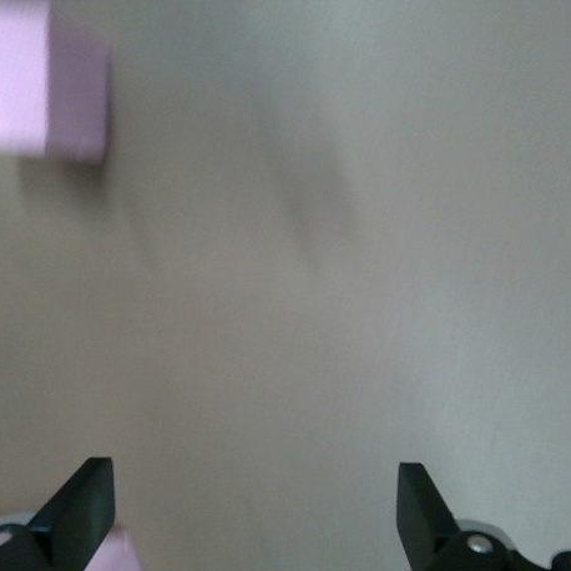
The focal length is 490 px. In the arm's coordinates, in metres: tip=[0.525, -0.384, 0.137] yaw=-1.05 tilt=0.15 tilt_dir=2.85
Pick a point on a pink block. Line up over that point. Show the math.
Pink block: pixel (21, 84)
Going straight down, the gripper lands at: (295, 359)
Gap right in the picture: about -0.122 m
Gap up in the picture: about 0.153 m
Picture right, in the arm's axes = (cos(yaw), sin(yaw)) = (cos(-1.05), sin(-1.05)) = (0.498, -0.867)
Picture up, in the arm's axes = (-sin(yaw), cos(yaw)) = (0.867, 0.498)
Move = gap right * picture right + gap up * picture up = -0.122 * (0.498, -0.867) + 0.153 * (0.867, 0.498) = (0.072, 0.182) m
Target = tip + move = (0.525, -0.384) + (0.072, 0.182) = (0.597, -0.202) m
Distance to move = sqrt(0.072^2 + 0.182^2) = 0.196 m
Lined up before the move (within 0.02 m)? 0.196 >= 0.02, so no
